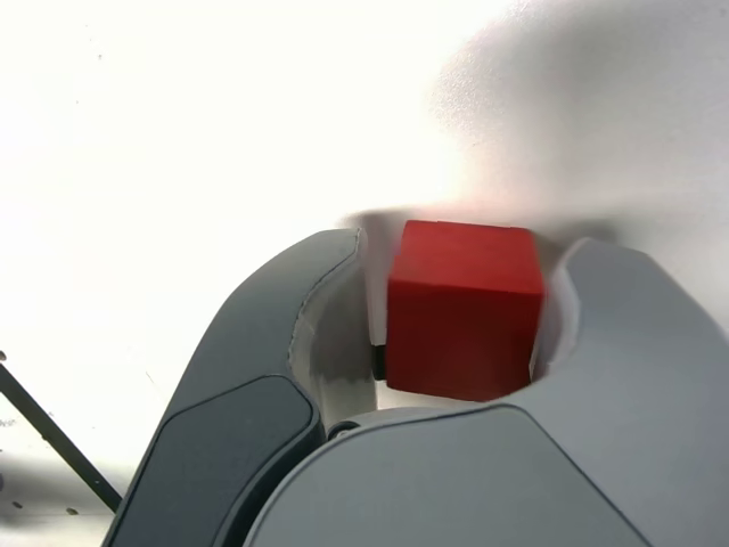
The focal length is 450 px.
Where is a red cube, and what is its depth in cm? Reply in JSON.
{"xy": [464, 284], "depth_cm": 11.4}
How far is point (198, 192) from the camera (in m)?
0.164
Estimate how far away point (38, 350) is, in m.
0.233
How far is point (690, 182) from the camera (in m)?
0.129
